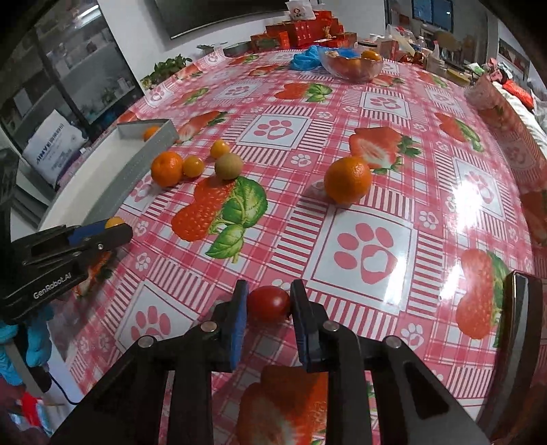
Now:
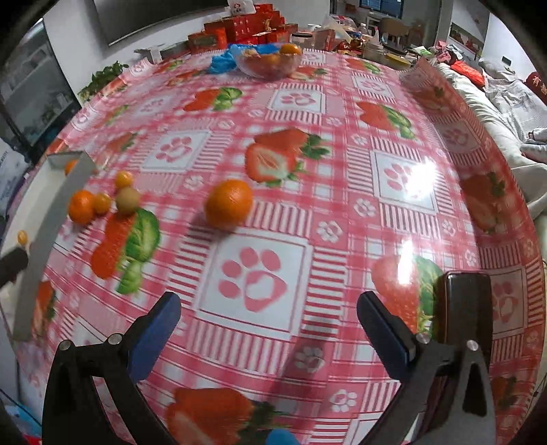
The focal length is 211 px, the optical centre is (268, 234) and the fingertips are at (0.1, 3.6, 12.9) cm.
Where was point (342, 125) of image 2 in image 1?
[426, 131]
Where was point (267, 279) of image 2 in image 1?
[382, 254]
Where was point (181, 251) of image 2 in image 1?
[291, 219]
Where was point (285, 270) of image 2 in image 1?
[397, 248]
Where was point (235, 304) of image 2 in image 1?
[352, 275]
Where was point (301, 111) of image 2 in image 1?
[391, 113]
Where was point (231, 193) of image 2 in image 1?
[357, 168]
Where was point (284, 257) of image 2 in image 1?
[396, 236]
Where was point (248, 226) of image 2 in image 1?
[362, 204]
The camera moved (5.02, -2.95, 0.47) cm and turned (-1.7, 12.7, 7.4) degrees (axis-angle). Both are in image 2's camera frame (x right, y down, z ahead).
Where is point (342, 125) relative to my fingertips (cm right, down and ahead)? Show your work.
In image 1: (426, 131)
Lens distortion: too large to triangulate
Estimated depth: about 21.8 cm
Right of the camera: about 8.9 cm
Down from the camera: about -13.1 cm
From the fingertips = (right, down, depth) - fingertips = (8.9, -13.1, 21.8) - (0.1, 3.6, 12.9) = (8.8, -16.7, 8.9) cm
Between the fingers? no
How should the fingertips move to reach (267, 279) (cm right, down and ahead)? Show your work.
In image 1: (382, 254)
Lens distortion: too large to triangulate
Estimated depth: about 14.4 cm
Right of the camera = (x - centre x) * depth / focal length = (267 - 268) * 14.4 / 211 = -0.1 cm
Down from the camera = (y - centre y) * depth / focal length = (279 - 234) * 14.4 / 211 = 3.1 cm
From the fingertips = (right, down, depth) - fingertips = (-0.1, 3.1, 14.4) - (0.1, 3.6, 12.9) = (-0.2, -0.5, 1.5) cm
Between the fingers? no
